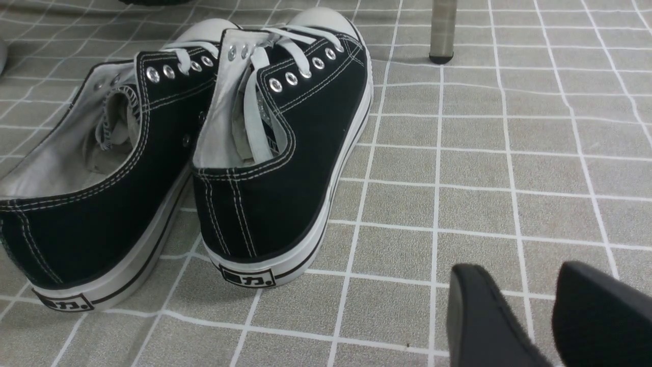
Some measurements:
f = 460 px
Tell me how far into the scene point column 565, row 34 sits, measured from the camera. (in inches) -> 16.9 in.
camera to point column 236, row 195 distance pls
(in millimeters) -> 227 mm.
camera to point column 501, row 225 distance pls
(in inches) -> 10.9 in.
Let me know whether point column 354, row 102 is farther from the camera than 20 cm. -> Yes.
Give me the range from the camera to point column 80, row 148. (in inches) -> 11.5 in.
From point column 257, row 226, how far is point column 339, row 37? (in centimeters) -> 15.6 cm.
